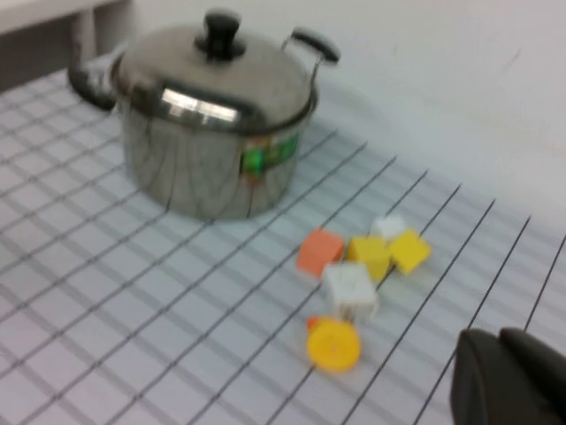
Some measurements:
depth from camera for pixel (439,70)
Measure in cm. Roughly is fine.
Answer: About 67 cm.
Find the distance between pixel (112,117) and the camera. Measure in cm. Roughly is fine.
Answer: About 70 cm.
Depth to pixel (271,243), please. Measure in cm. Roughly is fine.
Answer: About 59 cm.
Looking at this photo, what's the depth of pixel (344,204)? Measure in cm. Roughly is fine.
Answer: About 66 cm.
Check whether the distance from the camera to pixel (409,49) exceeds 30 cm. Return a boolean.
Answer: True
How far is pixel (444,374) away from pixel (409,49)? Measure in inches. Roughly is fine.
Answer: About 16 in.
